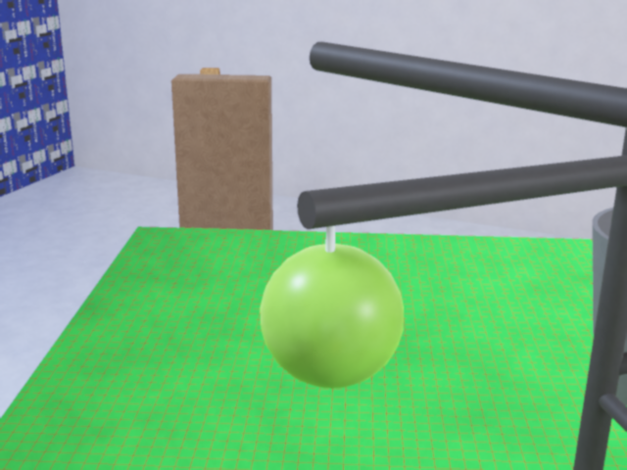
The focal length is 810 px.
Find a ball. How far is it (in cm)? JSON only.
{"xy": [331, 316], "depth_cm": 22.0}
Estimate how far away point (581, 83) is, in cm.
29.2
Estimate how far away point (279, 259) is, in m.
0.783
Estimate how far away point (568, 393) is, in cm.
56.8
